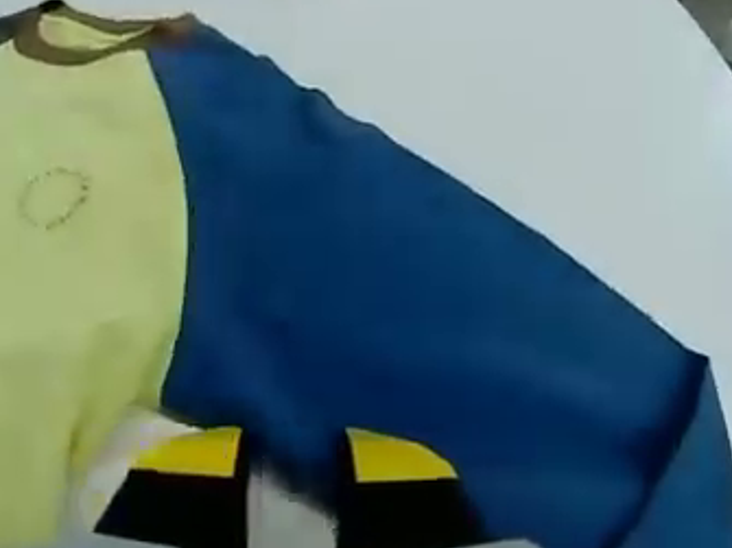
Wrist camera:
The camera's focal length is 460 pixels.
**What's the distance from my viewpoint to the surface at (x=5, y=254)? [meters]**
0.132 meters

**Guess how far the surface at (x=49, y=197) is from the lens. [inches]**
5.8 inches

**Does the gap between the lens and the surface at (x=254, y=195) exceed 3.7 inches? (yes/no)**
yes

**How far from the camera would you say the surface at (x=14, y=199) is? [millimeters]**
145 millimeters

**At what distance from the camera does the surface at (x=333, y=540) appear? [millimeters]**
114 millimeters

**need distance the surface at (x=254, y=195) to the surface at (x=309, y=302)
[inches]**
1.9 inches

